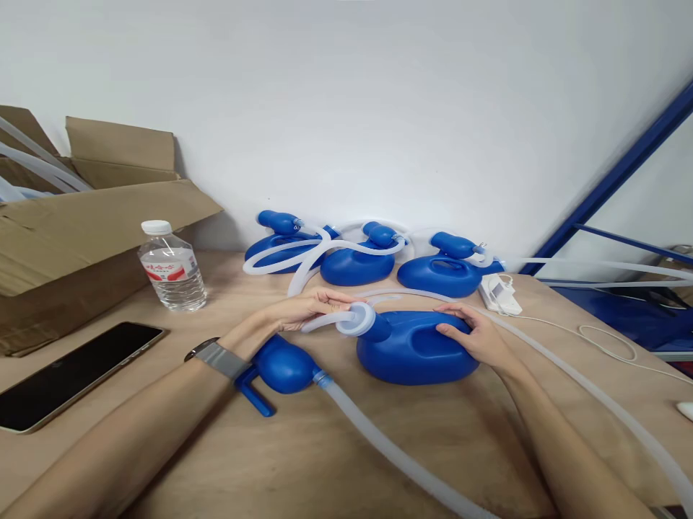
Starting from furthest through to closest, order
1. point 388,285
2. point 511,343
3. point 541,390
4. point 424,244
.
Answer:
point 424,244 → point 388,285 → point 511,343 → point 541,390

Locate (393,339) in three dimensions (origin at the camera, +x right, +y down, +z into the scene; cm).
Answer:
(6.9, 15.3, 32.1)

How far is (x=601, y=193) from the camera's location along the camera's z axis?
1.975 feet

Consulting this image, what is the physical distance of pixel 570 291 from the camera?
2.826ft

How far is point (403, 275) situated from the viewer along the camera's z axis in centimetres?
62.0

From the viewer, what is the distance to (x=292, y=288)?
346 millimetres

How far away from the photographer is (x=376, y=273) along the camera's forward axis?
60.0 cm

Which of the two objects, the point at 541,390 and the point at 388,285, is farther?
the point at 388,285

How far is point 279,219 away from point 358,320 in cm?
38.9

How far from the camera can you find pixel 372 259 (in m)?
0.567

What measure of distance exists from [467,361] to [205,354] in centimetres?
36.1

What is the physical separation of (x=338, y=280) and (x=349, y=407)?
0.353 metres

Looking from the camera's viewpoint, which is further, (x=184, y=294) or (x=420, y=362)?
(x=184, y=294)

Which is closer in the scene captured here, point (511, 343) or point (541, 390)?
point (541, 390)

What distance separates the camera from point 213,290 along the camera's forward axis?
0.511 m

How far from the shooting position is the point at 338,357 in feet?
1.248

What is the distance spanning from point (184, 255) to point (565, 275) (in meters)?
1.275

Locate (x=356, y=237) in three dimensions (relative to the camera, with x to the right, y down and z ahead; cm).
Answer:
(3.1, -9.0, 67.8)

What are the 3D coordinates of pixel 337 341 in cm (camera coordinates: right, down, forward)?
(-1.5, 19.7, 40.7)

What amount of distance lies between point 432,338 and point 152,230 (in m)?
0.455

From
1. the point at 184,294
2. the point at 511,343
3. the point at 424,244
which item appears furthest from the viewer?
the point at 424,244

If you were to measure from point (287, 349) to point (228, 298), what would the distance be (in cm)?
23.7

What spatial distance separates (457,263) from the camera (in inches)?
22.02
